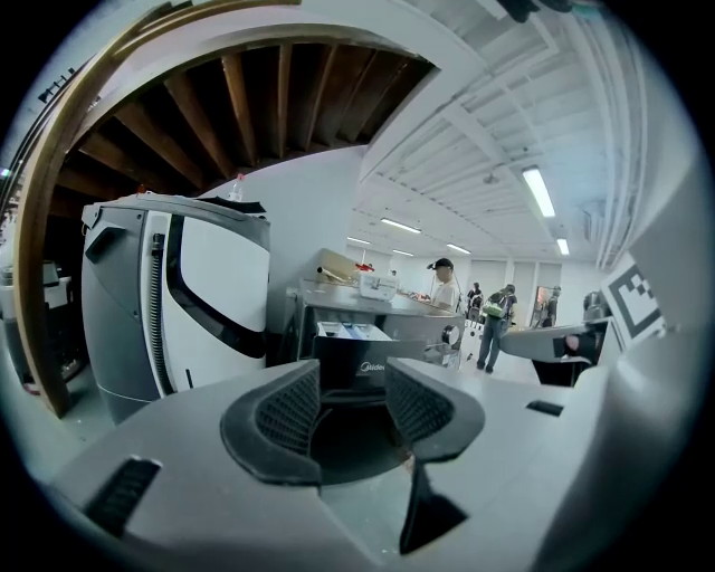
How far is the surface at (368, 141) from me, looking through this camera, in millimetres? Its depth is about 1617 mm.
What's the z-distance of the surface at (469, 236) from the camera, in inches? Its depth is about 166.8 in.
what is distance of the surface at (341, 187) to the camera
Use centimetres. I'd say 171.4 cm.
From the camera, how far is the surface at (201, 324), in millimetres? The surface at (201, 324) sits about 349 mm away.
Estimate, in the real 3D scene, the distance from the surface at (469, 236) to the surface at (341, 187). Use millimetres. ~4265 mm
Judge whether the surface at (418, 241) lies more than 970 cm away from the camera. No
